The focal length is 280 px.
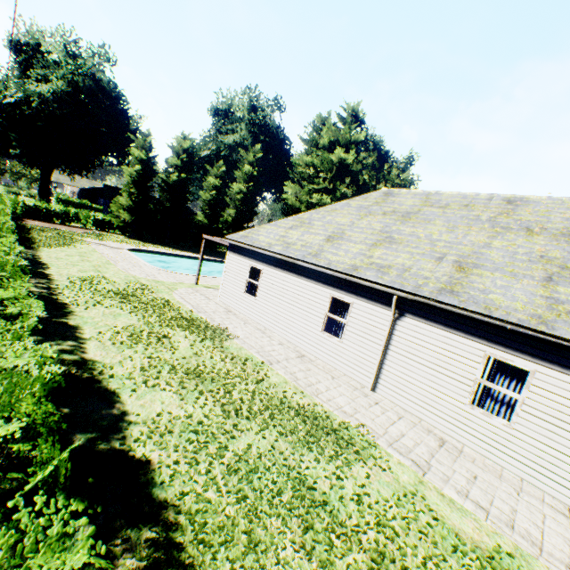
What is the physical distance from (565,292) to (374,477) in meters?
6.44

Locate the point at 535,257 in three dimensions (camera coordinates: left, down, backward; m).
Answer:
(-7.22, -0.78, -8.20)

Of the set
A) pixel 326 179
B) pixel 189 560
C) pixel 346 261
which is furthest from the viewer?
pixel 326 179

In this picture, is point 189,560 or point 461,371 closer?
point 189,560

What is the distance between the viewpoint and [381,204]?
13.5 metres

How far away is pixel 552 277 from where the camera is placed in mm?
7492

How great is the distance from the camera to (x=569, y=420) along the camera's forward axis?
6191mm

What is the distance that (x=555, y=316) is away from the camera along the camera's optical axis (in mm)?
6578

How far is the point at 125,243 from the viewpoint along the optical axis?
92.9 ft

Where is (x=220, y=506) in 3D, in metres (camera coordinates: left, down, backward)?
(0.95, 3.24, -4.17)

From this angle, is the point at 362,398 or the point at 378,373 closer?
the point at 362,398

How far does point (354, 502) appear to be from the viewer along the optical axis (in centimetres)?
491

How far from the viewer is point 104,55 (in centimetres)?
3941

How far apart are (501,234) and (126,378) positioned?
1190 centimetres

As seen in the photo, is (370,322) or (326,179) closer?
(370,322)

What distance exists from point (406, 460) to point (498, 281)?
5.33 metres

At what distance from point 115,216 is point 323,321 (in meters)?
32.3

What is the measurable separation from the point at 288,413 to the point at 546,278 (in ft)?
24.9

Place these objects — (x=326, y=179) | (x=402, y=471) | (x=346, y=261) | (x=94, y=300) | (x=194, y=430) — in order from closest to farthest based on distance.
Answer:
1. (x=194, y=430)
2. (x=402, y=471)
3. (x=346, y=261)
4. (x=94, y=300)
5. (x=326, y=179)

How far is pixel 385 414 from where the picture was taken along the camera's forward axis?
8.04m

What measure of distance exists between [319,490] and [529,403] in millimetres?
5438

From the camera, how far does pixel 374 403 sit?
27.9ft

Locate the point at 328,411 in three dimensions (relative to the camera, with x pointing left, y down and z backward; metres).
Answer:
(-1.13, 3.33, -7.48)
